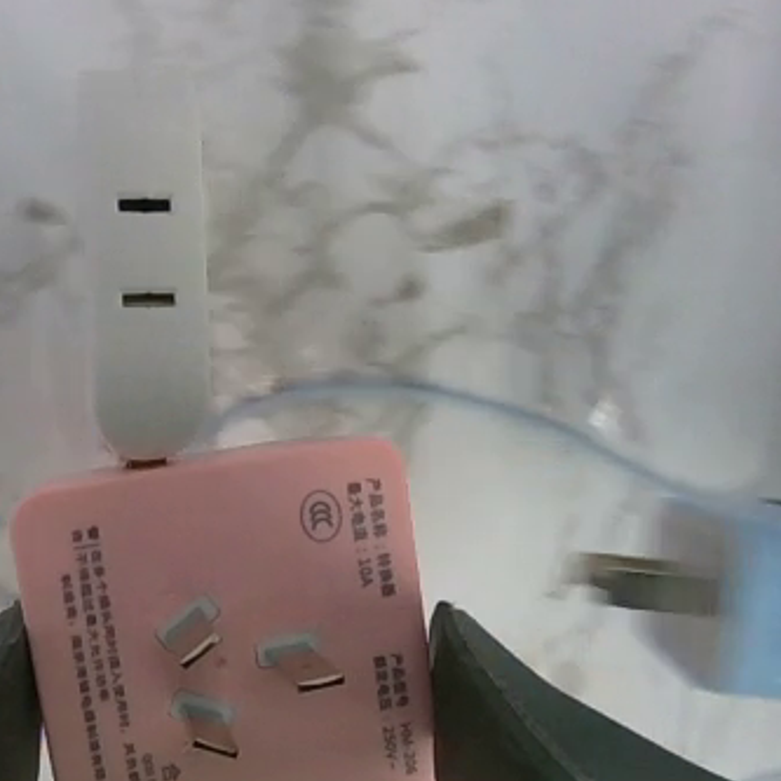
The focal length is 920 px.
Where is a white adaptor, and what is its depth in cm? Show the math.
Pixel: (139, 123)
Edge pixels: (134, 72), (159, 458)
Span in the image = √((159 - 134)² + (458 - 72)²) = 387 px
Real span ≈ 5.3 cm
Depth = focal length × real span / span in the image = 920 × 5.3 / 387 = 12.6 cm
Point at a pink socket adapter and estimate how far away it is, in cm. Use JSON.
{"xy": [223, 608], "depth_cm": 13.5}
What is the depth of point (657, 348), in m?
0.257
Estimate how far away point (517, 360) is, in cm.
24.6
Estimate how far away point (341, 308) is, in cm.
23.0
